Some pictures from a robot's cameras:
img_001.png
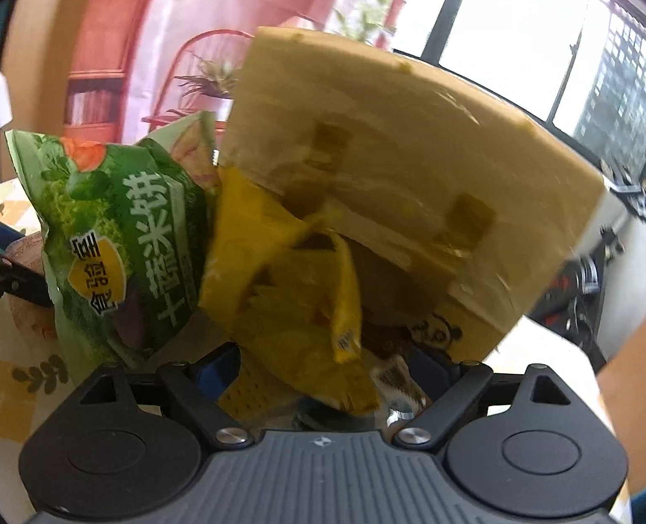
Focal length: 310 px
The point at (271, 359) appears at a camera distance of 0.120 m.
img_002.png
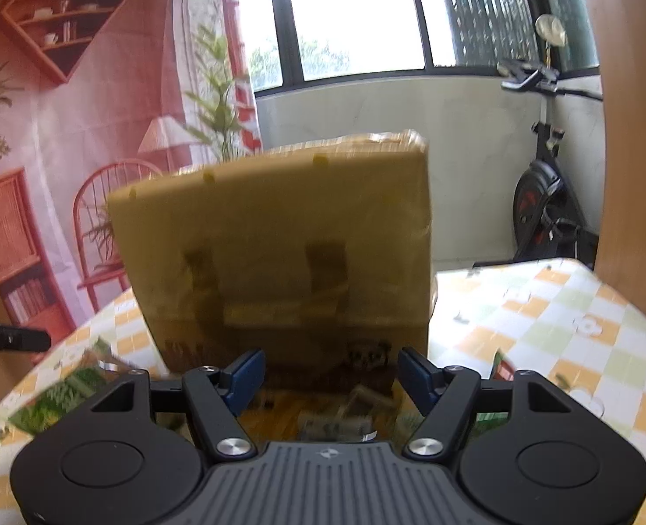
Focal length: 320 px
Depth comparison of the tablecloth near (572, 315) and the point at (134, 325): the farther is the point at (134, 325).
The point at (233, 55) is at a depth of 1.242 m.
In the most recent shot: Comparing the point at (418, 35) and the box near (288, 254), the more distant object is the point at (418, 35).
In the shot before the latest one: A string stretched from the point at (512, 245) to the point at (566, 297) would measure 1.274 m.
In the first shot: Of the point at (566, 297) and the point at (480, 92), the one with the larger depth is the point at (566, 297).
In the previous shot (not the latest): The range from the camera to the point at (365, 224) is 0.214 m.
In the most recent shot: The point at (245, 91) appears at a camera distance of 1.342 m.
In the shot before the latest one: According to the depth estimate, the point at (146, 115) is 0.792 m from the camera.
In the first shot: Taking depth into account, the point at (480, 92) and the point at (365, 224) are 0.120 m apart.
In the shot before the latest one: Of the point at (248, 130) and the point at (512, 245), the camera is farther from the point at (248, 130).
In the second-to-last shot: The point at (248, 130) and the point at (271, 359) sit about 0.197 m from each other.
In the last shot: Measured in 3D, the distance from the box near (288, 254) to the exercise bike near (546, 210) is 0.967 m.
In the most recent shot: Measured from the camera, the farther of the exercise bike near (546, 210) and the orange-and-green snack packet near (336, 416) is the exercise bike.
